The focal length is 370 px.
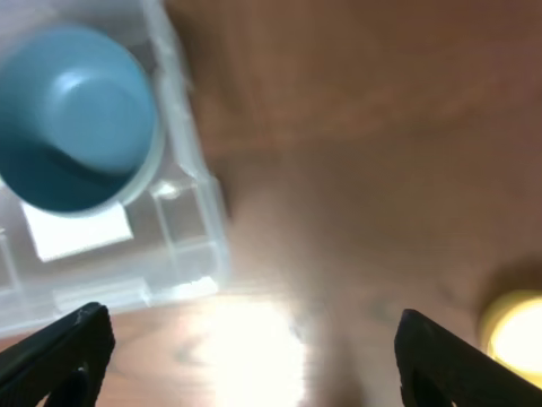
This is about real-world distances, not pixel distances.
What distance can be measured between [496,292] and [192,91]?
0.396 meters

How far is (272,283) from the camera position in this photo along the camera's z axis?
0.420 meters

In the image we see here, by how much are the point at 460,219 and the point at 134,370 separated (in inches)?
16.42

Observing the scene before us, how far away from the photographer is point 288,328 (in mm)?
425

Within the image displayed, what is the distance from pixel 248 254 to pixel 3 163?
10.35 inches

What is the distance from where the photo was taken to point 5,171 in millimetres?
329

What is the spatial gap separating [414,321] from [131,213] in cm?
38.7

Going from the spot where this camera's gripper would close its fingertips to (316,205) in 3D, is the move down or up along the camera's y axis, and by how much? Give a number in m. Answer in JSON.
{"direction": "up", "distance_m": 0.033}

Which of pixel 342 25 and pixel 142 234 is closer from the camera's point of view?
pixel 342 25

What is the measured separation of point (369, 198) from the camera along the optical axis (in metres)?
0.403

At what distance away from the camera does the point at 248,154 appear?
1.330 feet

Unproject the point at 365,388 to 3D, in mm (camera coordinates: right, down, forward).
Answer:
(108, 213, 428)

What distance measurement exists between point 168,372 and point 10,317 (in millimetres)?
216

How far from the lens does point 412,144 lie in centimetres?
39.4

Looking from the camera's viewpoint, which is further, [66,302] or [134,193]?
[66,302]

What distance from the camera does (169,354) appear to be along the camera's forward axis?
438mm

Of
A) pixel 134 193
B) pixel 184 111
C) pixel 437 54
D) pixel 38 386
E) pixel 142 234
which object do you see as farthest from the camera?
pixel 142 234

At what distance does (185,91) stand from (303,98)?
0.425 ft

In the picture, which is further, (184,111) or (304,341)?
(304,341)

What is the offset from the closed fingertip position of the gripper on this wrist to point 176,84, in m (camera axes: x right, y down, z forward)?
(-0.069, -0.129, 0.190)

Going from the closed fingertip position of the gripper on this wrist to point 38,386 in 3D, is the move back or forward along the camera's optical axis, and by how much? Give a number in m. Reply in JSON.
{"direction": "back", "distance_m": 0.029}

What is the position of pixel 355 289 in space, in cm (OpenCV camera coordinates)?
(9.3, 9.6, 41.6)

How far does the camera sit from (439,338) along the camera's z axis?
2.99 inches

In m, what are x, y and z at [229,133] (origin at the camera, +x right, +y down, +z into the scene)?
(-0.046, -0.077, 0.404)

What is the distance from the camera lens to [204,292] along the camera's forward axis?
42.7cm

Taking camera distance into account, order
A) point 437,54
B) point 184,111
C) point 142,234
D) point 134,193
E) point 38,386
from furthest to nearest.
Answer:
point 142,234 > point 437,54 > point 134,193 > point 184,111 > point 38,386

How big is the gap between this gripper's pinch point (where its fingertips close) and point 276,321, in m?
0.346
